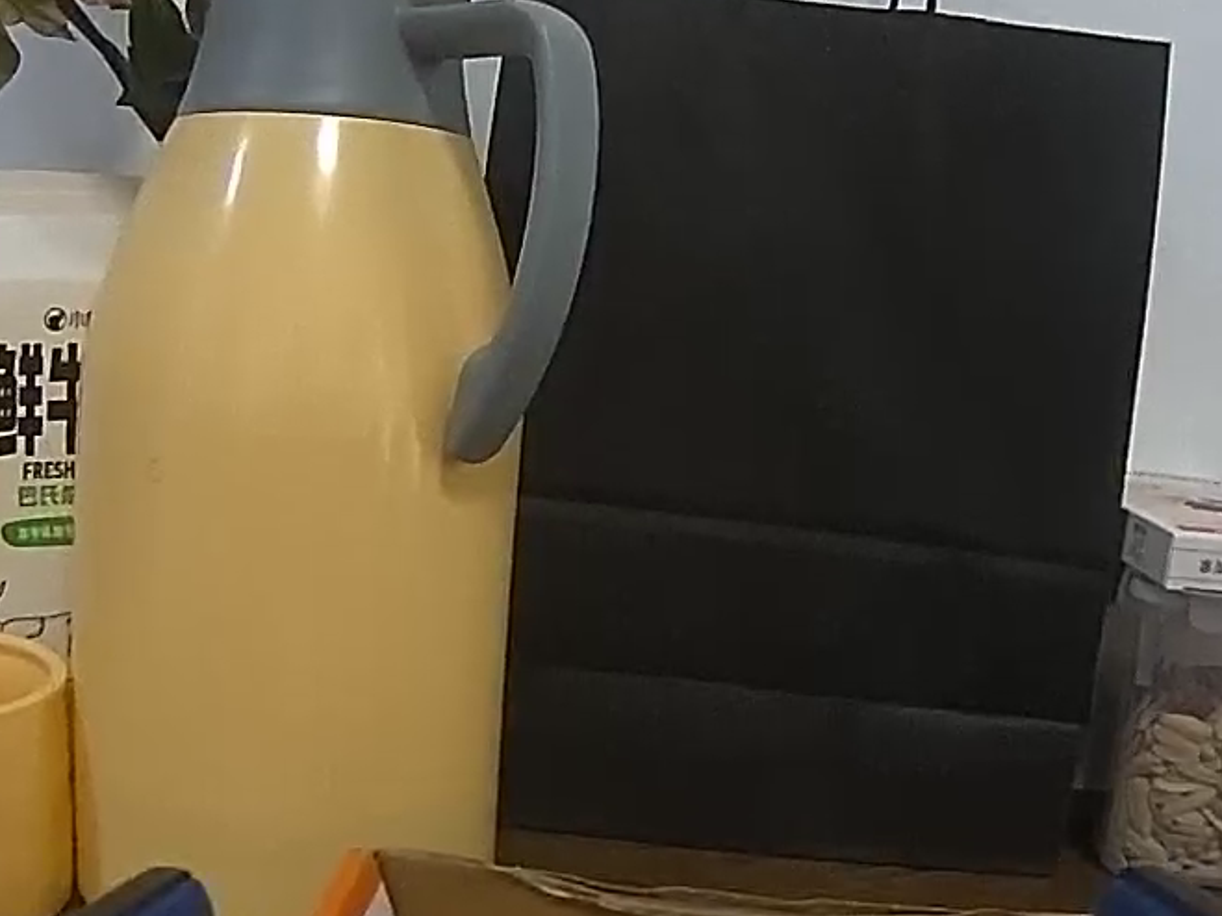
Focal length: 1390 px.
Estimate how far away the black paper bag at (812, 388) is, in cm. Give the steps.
True size ≈ 32.3 cm
Endpoints: (775, 851), (844, 7)
Size in pixels = √((844 − 775)² + (851 − 7)²) = 847 px
Depth = focal length × true size ÷ size in pixels = 1390 × 32.3 ÷ 847 = 53.0 cm
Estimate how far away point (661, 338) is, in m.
0.510
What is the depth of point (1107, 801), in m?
0.531
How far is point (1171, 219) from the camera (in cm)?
59.5
